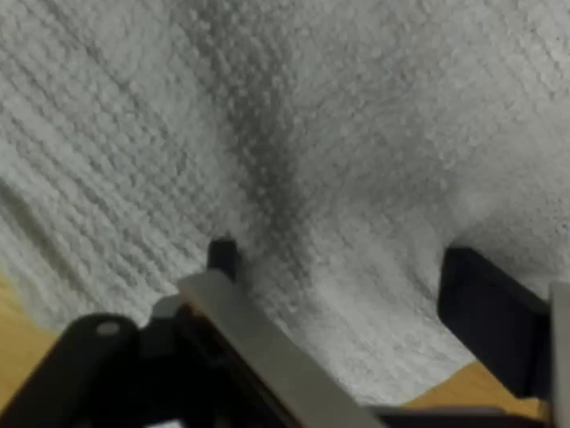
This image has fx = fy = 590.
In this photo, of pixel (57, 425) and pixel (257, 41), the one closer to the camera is pixel (57, 425).
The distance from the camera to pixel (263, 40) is 6 inches.
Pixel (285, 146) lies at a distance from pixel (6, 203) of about 3 inches.
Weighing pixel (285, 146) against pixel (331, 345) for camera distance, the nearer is pixel (285, 146).
